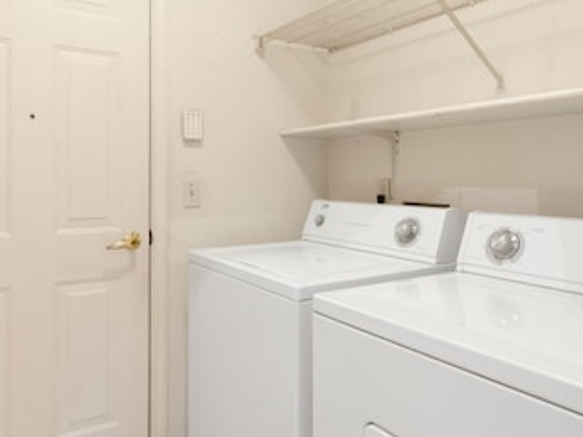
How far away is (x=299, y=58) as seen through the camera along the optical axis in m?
2.28

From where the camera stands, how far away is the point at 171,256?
1954mm

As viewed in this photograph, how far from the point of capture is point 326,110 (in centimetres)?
240

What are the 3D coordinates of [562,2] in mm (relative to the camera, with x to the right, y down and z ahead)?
(835, -675, 1520)

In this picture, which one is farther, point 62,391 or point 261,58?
point 261,58

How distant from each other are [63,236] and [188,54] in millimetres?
865

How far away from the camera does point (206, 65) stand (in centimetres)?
199

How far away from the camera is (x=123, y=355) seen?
6.17 ft

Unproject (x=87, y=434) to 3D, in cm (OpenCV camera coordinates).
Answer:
(-76, 79, 183)

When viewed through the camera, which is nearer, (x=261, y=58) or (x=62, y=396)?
(x=62, y=396)

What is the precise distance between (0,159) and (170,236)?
67cm

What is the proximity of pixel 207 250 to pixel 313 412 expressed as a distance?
80 cm

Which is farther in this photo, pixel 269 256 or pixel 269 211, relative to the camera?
pixel 269 211

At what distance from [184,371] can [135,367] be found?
0.21m

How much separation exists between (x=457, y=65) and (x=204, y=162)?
1.06 metres

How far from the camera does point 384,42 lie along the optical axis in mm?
2104

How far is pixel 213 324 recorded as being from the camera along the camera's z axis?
1698mm

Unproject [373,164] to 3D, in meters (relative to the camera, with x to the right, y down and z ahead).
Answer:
(0.36, -0.25, 2.19)

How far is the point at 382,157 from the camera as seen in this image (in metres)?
2.15

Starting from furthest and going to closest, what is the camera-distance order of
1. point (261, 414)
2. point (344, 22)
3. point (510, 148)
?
point (344, 22), point (510, 148), point (261, 414)

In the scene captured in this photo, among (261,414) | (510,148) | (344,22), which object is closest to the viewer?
(261,414)

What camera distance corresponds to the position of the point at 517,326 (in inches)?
39.5

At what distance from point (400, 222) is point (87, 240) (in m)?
1.13
